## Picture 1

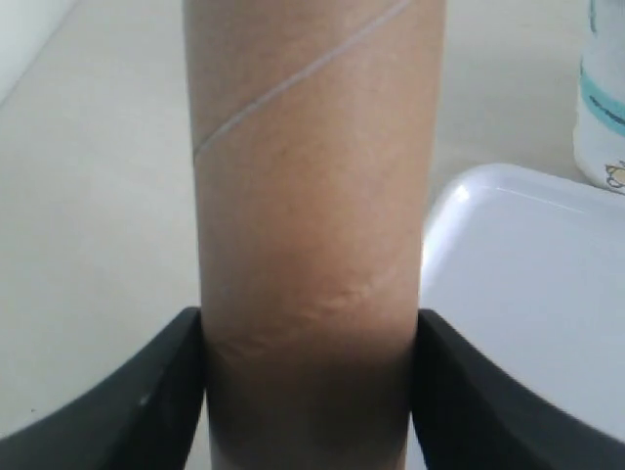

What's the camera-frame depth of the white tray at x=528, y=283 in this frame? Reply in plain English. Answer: The distance between the lens and the white tray at x=528, y=283 is 25.5cm.
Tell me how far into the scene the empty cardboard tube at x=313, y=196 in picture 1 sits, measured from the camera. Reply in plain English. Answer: The depth of the empty cardboard tube at x=313, y=196 in picture 1 is 8.4cm.
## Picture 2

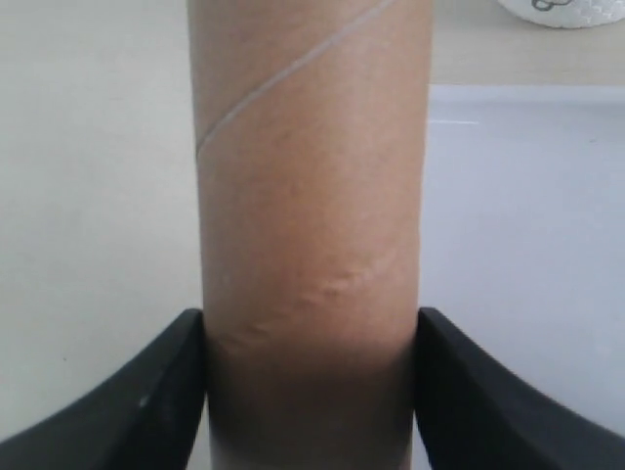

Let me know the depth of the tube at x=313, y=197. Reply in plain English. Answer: From the lens, the tube at x=313, y=197 is about 8.0cm away.
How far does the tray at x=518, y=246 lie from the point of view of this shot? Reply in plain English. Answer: The camera is separated from the tray at x=518, y=246 by 17.8cm.
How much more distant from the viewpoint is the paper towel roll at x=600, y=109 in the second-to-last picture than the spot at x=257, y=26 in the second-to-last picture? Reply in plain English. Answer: The distance from the camera to the paper towel roll at x=600, y=109 in the second-to-last picture exceeds that to the spot at x=257, y=26 in the second-to-last picture by 15.4cm.
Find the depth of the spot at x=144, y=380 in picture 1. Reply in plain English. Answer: As far as I can tell, the spot at x=144, y=380 in picture 1 is 8.2cm from the camera.
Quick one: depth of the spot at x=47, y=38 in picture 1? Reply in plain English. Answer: The spot at x=47, y=38 in picture 1 is at a depth of 76.7cm.
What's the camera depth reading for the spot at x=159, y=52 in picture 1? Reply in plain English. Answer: The range from the camera to the spot at x=159, y=52 in picture 1 is 57.0cm.
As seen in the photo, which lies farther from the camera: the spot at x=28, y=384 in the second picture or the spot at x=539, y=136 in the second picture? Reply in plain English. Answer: Ranking the spot at x=28, y=384 in the second picture and the spot at x=539, y=136 in the second picture by depth, the farther comes out as the spot at x=28, y=384 in the second picture.
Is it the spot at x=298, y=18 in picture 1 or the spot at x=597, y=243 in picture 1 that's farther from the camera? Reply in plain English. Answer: Of the spot at x=298, y=18 in picture 1 and the spot at x=597, y=243 in picture 1, the camera is farther from the spot at x=597, y=243 in picture 1.
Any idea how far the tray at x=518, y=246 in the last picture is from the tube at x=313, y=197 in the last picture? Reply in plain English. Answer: Going straight from the tray at x=518, y=246 in the last picture to the tube at x=313, y=197 in the last picture covers 12.5cm.
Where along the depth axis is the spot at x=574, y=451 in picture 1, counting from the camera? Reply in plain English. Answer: The distance between the lens and the spot at x=574, y=451 in picture 1 is 6.3cm.
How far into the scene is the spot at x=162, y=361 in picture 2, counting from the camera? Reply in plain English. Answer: The range from the camera to the spot at x=162, y=361 in picture 2 is 8.3cm.
